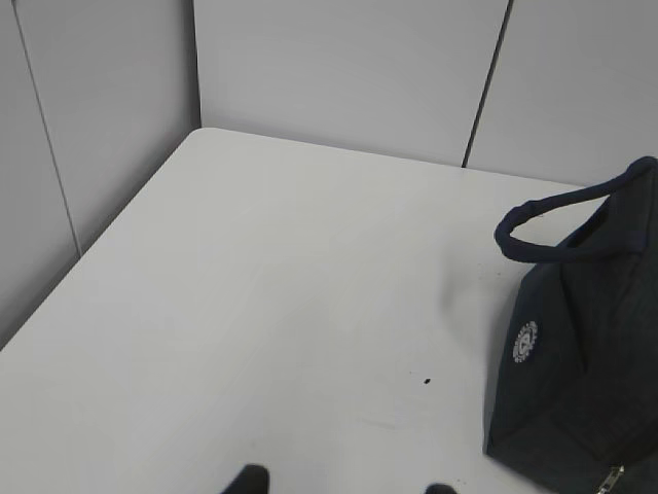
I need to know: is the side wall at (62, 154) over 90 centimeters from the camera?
no
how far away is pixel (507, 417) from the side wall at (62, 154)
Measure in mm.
That's roughly 491 millimeters.
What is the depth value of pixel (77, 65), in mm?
Somewhere near 514 millimeters.
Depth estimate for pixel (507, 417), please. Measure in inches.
The depth is 16.3 inches.
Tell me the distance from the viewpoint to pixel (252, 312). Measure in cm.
It's roughly 50.8 centimeters from the lens.
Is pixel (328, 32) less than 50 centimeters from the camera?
no
